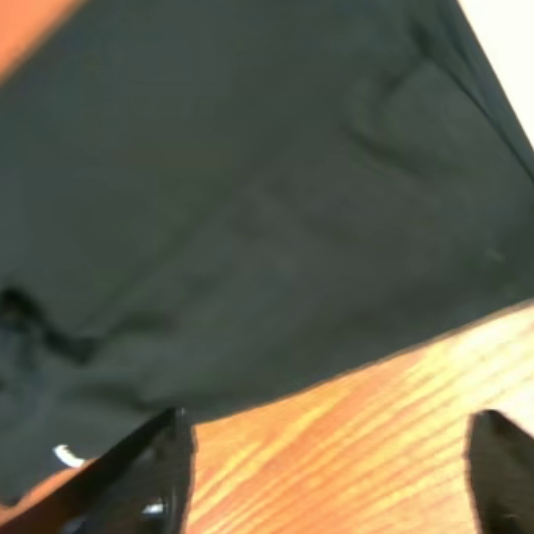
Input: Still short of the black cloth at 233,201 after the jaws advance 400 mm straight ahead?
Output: no
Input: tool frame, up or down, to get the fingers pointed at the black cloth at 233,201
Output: It's down.
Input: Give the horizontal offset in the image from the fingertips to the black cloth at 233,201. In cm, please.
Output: Roughly 6.4 cm left.
